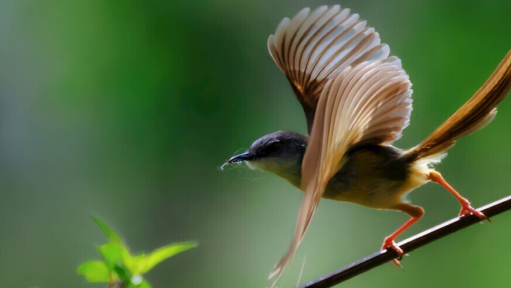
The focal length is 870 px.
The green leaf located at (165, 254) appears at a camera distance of 16.0 centimeters.
